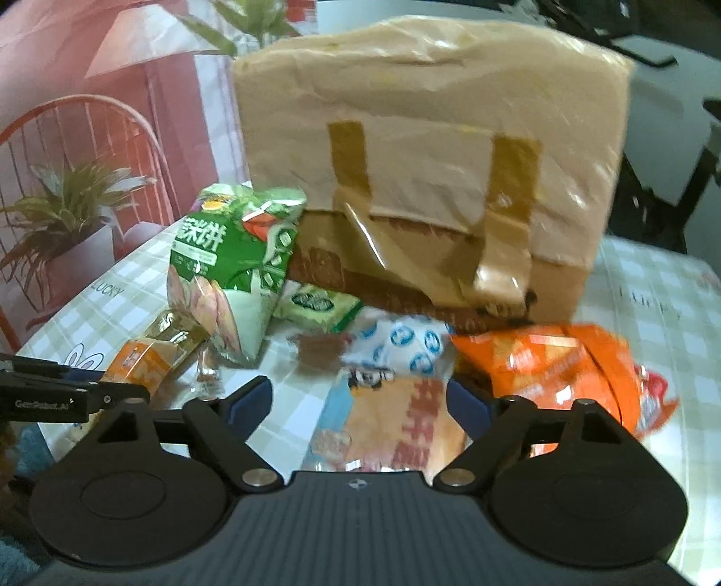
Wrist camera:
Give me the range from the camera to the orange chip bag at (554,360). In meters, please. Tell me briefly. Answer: 0.161 metres.
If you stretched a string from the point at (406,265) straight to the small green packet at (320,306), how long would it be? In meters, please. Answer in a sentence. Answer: I get 0.122 metres.
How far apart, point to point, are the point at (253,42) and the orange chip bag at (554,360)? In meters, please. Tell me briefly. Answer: Roughly 0.786 metres.
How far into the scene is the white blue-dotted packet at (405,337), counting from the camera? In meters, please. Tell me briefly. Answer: Around 0.220 metres.
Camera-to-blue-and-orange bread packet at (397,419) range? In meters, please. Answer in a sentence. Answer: I'd say 0.171 metres.
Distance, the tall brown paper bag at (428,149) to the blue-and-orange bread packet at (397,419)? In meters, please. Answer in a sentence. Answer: The distance is about 0.156 metres.
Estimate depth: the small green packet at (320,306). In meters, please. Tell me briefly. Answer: Approximately 0.286 metres.
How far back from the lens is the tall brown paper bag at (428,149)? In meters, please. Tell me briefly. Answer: About 0.185 metres.
